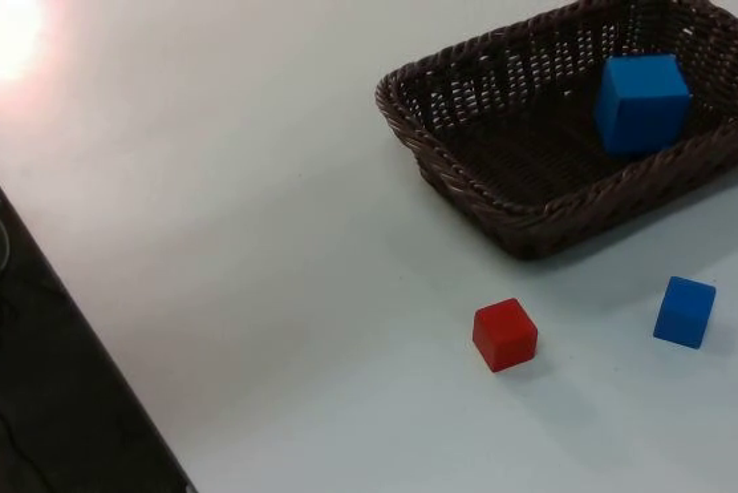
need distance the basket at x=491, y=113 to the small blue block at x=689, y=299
~23.7 cm
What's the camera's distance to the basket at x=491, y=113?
It's about 63.8 cm away.
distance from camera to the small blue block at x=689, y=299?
49.3 cm, roughly.
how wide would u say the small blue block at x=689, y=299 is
That'd be about 2.8 cm.
